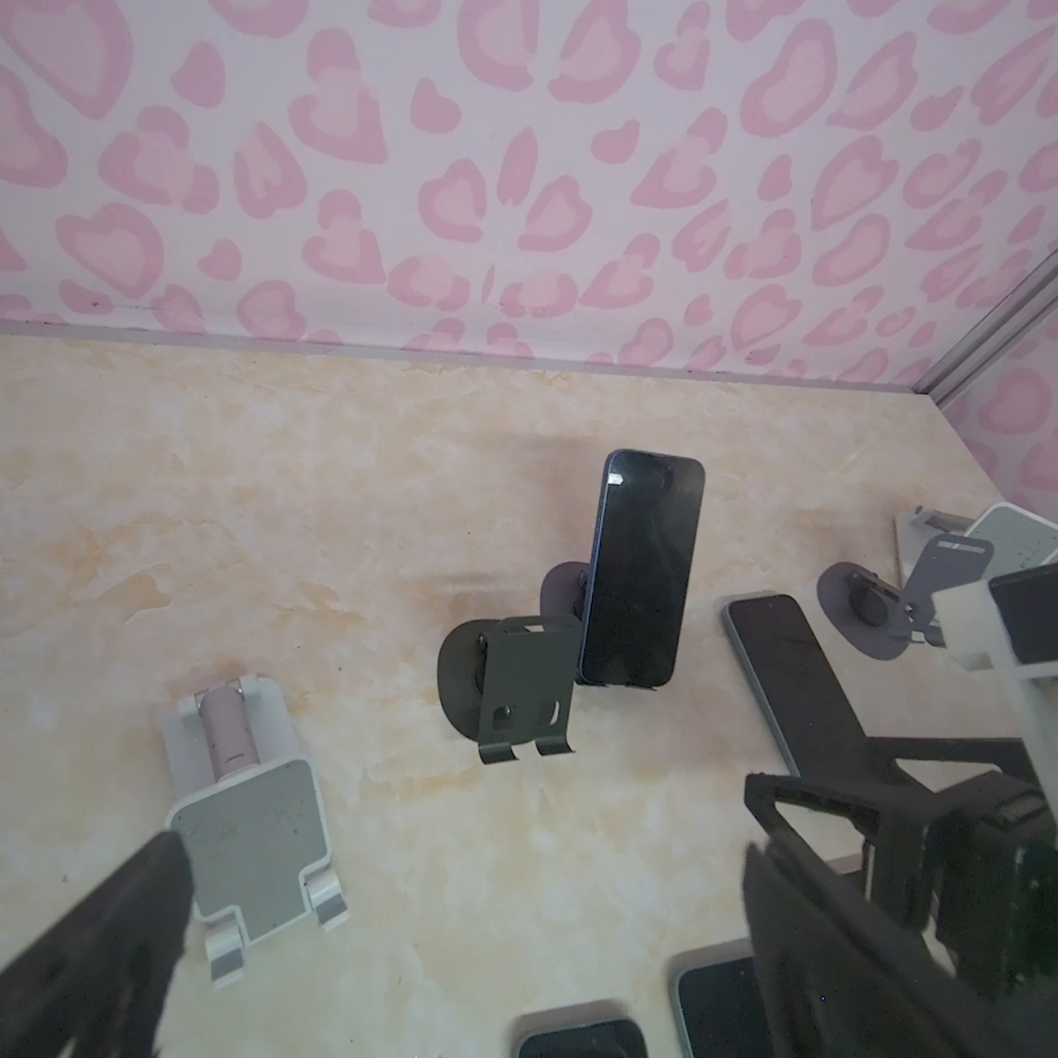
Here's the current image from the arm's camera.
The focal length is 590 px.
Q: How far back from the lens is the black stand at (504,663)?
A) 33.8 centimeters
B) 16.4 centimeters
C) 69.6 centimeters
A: A
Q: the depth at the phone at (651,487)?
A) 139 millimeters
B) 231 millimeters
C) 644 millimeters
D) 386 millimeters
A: D
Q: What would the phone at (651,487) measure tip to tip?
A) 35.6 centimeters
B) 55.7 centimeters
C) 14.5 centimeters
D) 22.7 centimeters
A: C
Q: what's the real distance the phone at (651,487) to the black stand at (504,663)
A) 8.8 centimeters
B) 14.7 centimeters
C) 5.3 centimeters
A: B
